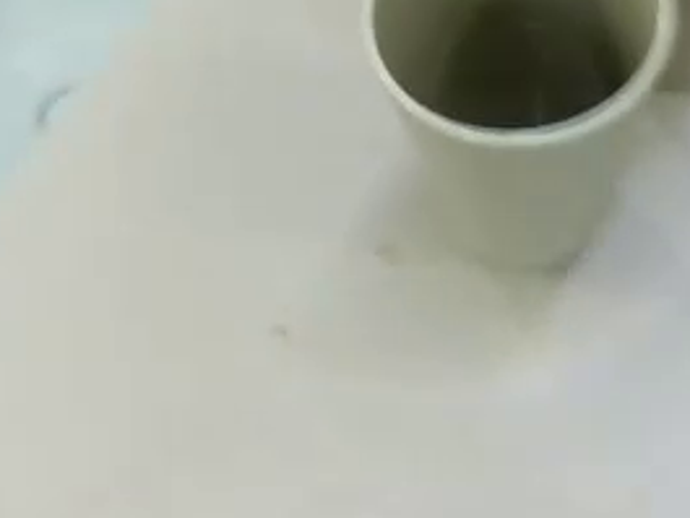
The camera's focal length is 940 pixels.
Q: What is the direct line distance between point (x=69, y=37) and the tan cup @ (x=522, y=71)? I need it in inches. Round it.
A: 56 inches
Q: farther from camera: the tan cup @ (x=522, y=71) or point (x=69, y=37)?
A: point (x=69, y=37)
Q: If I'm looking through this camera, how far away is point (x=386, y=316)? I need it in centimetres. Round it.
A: 41 centimetres
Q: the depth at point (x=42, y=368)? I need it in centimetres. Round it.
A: 43 centimetres
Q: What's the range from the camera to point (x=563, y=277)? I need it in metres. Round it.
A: 0.39 metres
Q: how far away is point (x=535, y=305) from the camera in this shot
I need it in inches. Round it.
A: 16 inches
